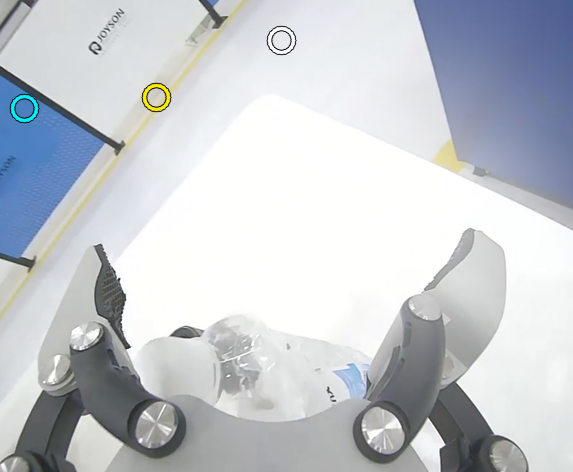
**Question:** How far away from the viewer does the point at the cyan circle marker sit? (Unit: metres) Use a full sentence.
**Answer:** The estimated depth of the point at the cyan circle marker from the camera is 2.20 m.

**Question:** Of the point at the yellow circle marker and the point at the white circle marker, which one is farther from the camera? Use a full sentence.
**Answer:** Given the point at the white circle marker and the point at the yellow circle marker, the farther one from the lens is the point at the yellow circle marker.

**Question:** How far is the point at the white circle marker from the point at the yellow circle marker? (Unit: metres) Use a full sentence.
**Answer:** The point at the white circle marker and the point at the yellow circle marker sit about 1.34 m from each other.

